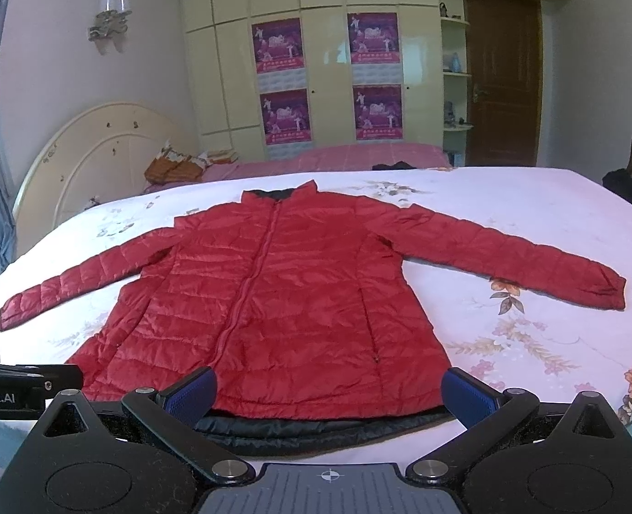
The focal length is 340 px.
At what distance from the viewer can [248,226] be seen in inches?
25.81

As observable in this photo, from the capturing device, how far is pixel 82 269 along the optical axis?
591mm

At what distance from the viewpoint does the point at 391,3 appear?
6.710 feet

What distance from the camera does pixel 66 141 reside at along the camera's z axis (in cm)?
123.1

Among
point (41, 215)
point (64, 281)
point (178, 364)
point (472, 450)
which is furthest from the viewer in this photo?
point (41, 215)

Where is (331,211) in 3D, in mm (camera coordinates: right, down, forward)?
(30, -91, 679)

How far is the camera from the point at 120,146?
1661mm

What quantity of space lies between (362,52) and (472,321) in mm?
2546

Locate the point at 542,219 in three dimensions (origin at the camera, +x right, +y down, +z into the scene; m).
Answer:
(0.471, -0.088, 0.599)

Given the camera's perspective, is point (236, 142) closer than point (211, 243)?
No

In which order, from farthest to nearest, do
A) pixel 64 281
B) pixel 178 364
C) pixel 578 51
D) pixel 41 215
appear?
pixel 578 51 → pixel 41 215 → pixel 64 281 → pixel 178 364

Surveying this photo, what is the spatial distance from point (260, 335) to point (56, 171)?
1.48 metres

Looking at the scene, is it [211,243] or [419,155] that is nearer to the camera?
[211,243]

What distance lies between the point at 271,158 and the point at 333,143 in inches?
21.04

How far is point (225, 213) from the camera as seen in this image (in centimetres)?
71.3

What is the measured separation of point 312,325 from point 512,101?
11.091ft

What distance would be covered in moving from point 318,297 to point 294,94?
249.0 cm

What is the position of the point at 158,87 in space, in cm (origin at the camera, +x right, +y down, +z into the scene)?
(-112.3, -122.6, 203.5)

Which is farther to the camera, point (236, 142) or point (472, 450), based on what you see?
point (236, 142)

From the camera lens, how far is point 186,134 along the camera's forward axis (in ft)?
8.05

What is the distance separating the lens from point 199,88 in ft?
8.22

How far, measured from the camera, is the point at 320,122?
261.0 centimetres

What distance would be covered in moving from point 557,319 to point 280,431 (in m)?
0.36
